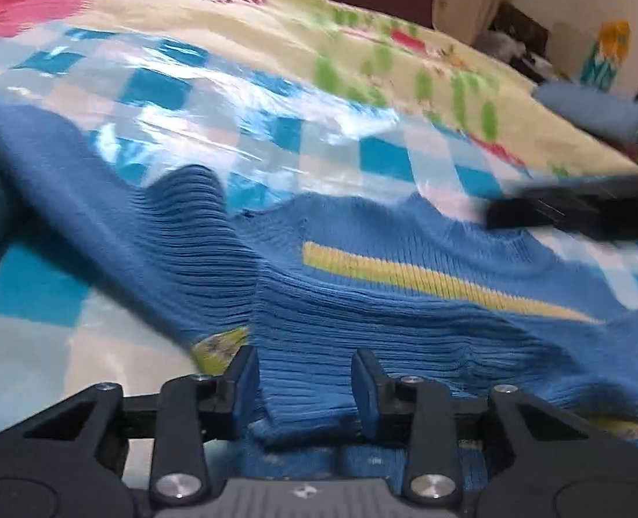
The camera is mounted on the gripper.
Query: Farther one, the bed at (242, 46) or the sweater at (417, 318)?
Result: The bed.
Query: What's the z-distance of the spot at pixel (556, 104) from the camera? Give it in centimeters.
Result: Around 89.4 cm.
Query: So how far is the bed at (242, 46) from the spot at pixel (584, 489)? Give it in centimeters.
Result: Around 55.9 cm.
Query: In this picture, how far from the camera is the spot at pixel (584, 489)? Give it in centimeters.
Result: Around 5.2 cm.
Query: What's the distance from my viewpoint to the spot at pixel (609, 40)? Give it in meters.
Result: Around 1.388 m.
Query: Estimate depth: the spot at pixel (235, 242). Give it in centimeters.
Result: Around 22.3 cm.
